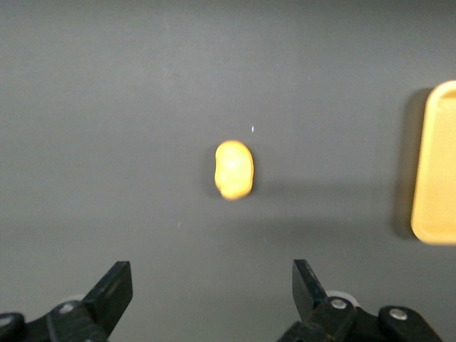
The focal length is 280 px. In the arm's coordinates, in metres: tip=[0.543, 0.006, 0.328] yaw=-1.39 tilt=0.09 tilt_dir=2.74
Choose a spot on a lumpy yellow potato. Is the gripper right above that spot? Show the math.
Lumpy yellow potato: pixel (233, 177)
Going straight down, the gripper lands at: (232, 184)
Gap right in the image ≈ 0.002 m
Gap up in the image ≈ 0.011 m
Image right, in the arm's axes = (cos(yaw), sin(yaw)) = (cos(-1.39), sin(-1.39)) = (0.180, -0.984)
Image up, in the arm's axes = (-sin(yaw), cos(yaw)) = (0.984, 0.180)
Move = gap right * image right + gap up * image up = 0.002 * (0.180, -0.984) + 0.011 * (0.984, 0.180) = (0.011, 0.000) m
New position = tip + move = (0.543, 0.006) + (0.011, 0.000) = (0.554, 0.006) m
Distance to move = sqrt(0.011^2 + 0.000^2) = 0.011 m
Lined up (within 0.02 m)? 0.011 < 0.02, so yes
